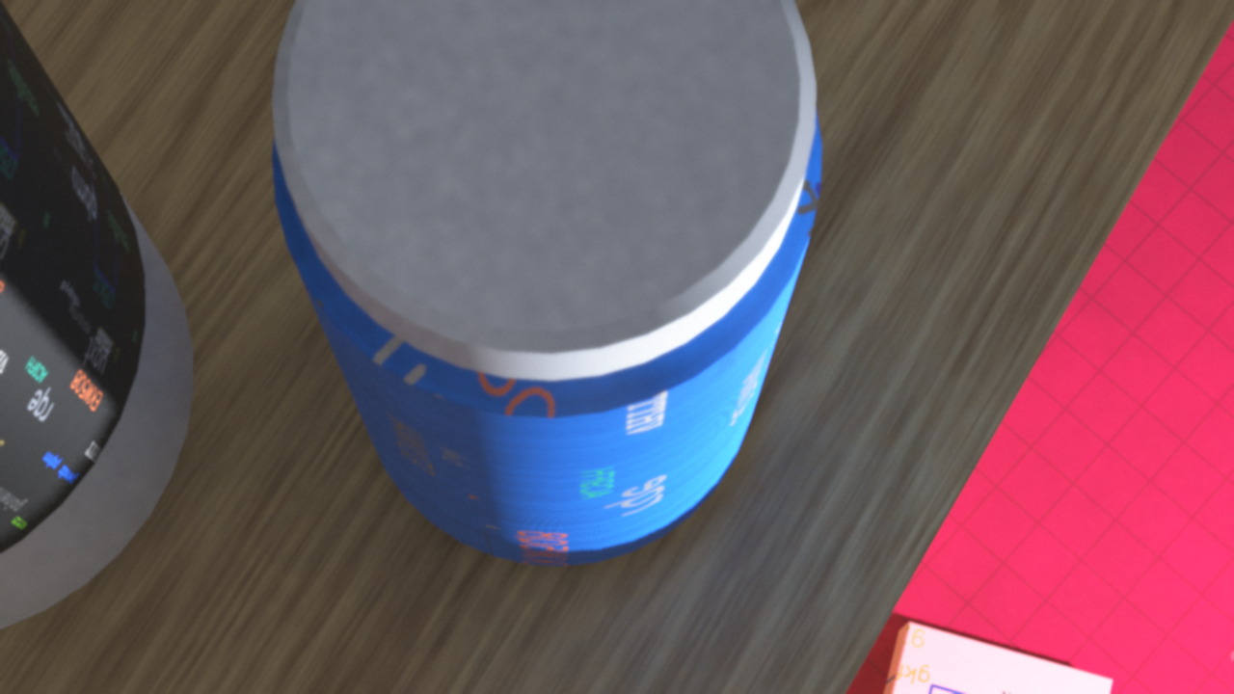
Q1. From where the camera is, is the point at x=622, y=518 the more distant one compared to the jar at pixel x=549, y=246?
A1. Yep.

Q2. Give me the depth of the point at x=869, y=618.
A2. About 33.9 cm.

Q3. How far does the camera sit from the point at x=788, y=132?
A3. About 22.6 cm.

Q4. camera to the point at x=265, y=226 distance pls
A4. About 35.6 cm.

Q5. What's the z-distance of the point at x=1179, y=271 from the camera?
A5. About 94.2 cm.

Q6. Distance from camera: which is greater, the point at x=949, y=673 or the point at x=616, y=532?
A6. The point at x=949, y=673.

Q7. Not the pixel distance, the real one: how far is the point at x=616, y=532 from the point at x=265, y=226?
A7. About 9.0 cm.

